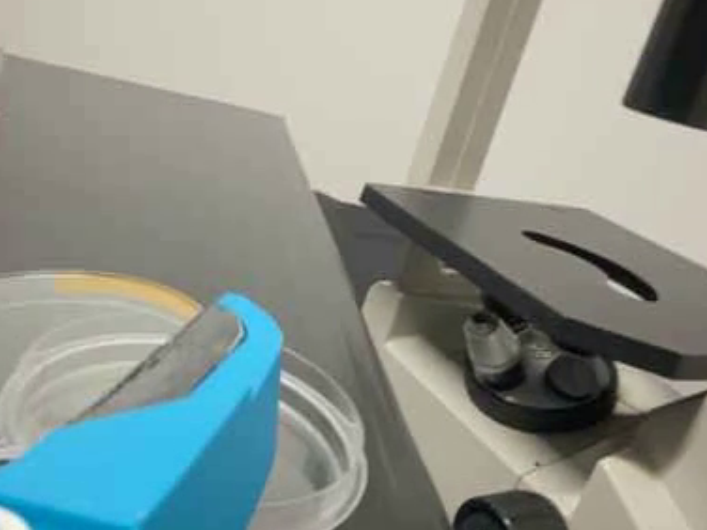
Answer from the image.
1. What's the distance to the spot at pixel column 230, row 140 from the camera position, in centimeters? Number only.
58.0
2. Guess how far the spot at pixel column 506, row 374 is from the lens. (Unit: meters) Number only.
0.420
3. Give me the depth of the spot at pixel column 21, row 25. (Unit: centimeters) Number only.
102.2
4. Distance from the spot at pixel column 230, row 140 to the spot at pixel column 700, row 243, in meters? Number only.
0.876
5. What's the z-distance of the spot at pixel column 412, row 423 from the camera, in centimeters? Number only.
46.1
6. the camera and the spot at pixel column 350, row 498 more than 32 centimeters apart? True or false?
False.
